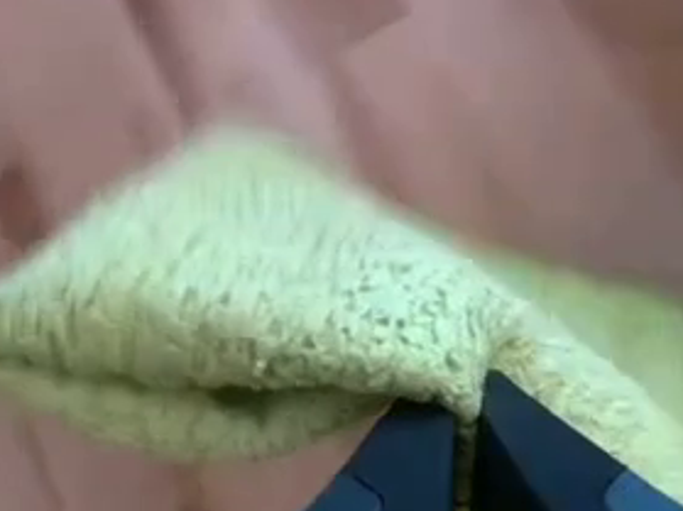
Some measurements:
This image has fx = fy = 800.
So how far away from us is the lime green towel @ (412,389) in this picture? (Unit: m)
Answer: Around 0.091 meters.
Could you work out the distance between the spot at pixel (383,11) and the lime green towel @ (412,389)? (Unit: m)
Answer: Around 0.212 meters.
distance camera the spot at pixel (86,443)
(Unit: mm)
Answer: Around 261 millimeters.
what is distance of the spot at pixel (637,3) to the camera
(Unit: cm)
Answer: Around 26.2 centimeters.
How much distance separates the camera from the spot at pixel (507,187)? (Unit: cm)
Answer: Around 25.6 centimeters.
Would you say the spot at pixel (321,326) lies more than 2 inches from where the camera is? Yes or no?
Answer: Yes.
